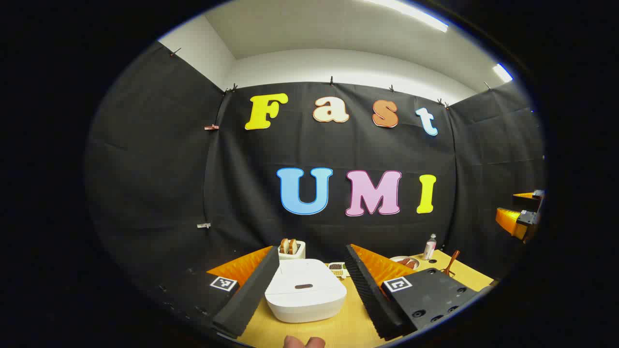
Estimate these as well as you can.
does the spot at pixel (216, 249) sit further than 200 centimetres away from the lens No
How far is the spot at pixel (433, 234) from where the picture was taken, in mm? 679 millimetres
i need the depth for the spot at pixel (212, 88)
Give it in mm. 801 millimetres
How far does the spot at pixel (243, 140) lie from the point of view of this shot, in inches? 35.9 inches
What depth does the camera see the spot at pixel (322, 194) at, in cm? 88.3 centimetres
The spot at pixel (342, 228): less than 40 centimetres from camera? No
